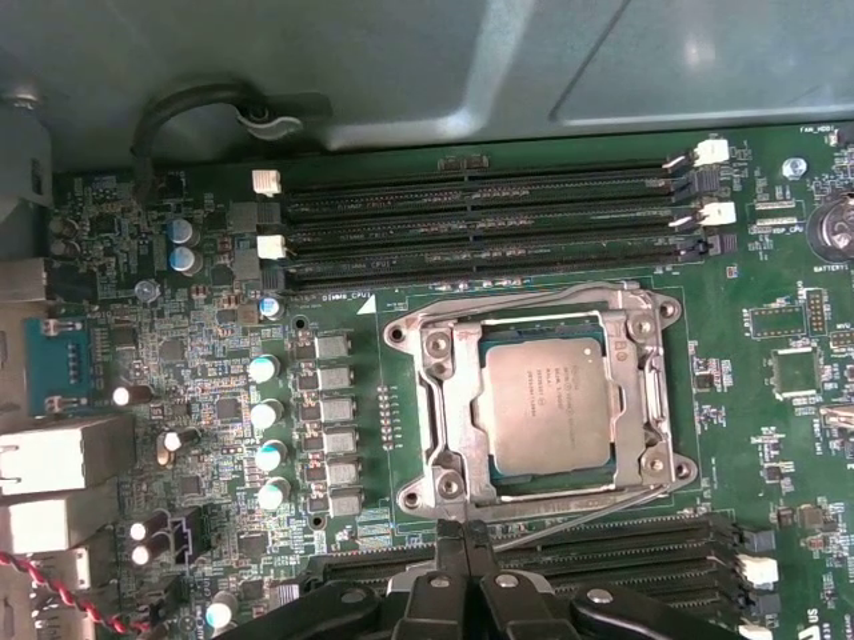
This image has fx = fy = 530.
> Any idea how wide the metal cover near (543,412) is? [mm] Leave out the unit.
43
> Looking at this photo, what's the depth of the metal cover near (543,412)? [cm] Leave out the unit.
17.2
